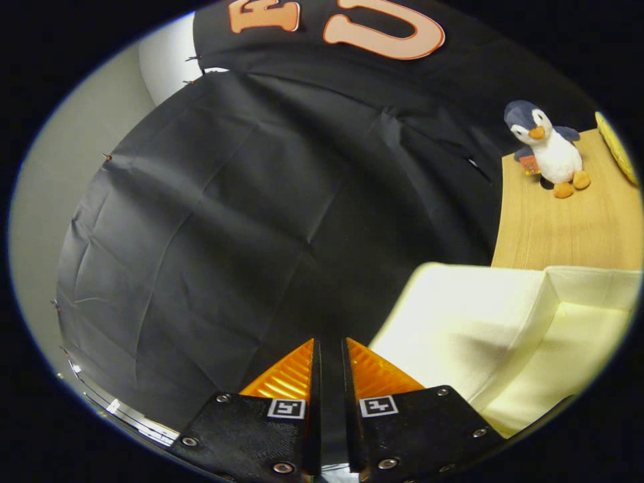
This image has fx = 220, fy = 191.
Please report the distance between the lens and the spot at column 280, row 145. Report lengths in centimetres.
65.5 cm
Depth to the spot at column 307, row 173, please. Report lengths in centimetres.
65.7 cm
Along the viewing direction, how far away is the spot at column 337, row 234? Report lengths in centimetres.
65.2 cm
